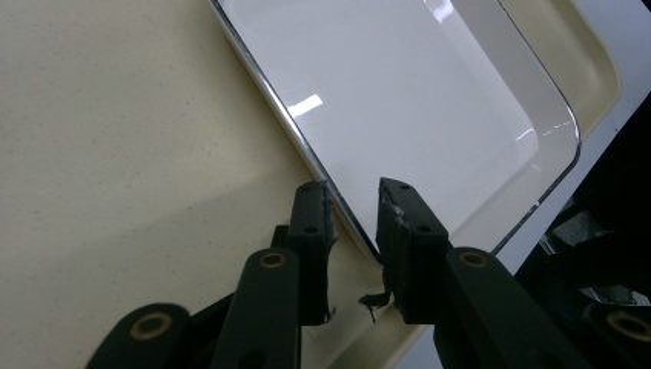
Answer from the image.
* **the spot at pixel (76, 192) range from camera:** 94 mm.
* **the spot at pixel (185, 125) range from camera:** 114 mm.
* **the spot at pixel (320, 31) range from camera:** 153 mm.
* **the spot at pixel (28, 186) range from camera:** 90 mm.
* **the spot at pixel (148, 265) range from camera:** 97 mm.
